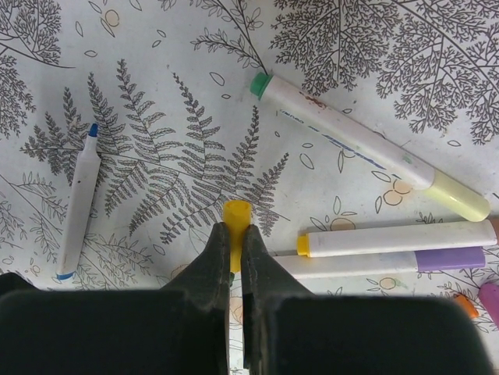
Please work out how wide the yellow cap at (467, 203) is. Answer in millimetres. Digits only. 12
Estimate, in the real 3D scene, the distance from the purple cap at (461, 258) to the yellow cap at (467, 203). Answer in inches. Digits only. 1.2
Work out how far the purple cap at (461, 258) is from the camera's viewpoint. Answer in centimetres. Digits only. 16.4
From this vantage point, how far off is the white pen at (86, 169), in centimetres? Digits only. 18.7
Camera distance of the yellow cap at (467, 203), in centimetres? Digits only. 15.2
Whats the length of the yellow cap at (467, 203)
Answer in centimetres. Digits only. 3.0
